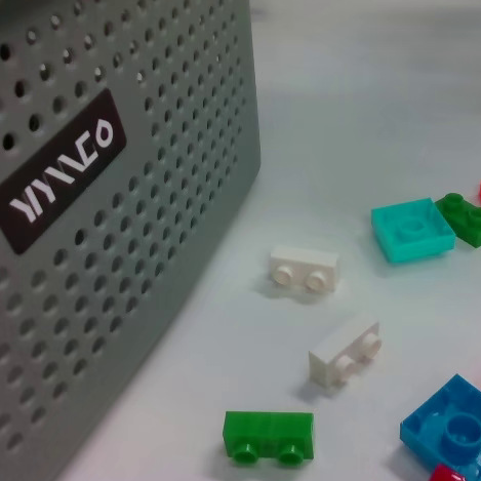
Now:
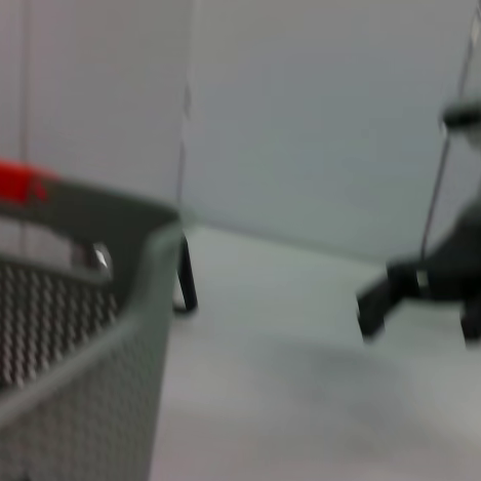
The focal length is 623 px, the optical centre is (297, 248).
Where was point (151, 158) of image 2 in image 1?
out of view
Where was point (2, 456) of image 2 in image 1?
[56, 46]
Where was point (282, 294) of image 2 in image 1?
out of view
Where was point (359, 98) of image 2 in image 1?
out of view
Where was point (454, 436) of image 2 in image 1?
out of view
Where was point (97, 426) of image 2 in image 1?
[177, 46]
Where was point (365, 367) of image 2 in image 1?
out of view
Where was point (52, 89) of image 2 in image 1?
out of view
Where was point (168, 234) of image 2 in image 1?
out of view
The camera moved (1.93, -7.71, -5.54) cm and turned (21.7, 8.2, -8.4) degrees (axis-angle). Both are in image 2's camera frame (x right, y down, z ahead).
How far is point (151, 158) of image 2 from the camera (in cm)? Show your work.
Same point in image 1: out of view, so can't triangulate
Estimated depth ≈ 86.4 cm
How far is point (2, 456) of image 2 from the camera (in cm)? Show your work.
Same point in image 1: (56, 46)
Lens distortion: small
Without the rotation = (56, 46) rotated by (-21.7, -8.2, 8.4) degrees = (-20, 244)
Shift in y = 244 − 456 = -212 px
Pixels from centre = 244 − 248 = -4 px
Depth = (focal length × move down − pixels from centre × move ahead) ÷ shift = (623 × (-7.71) − (-4) × (-5.54)) ÷ (-212) = (-4803.33 − 22.16) ÷ (-212) = -4825.49 ÷ (-212) = 22.8 cm
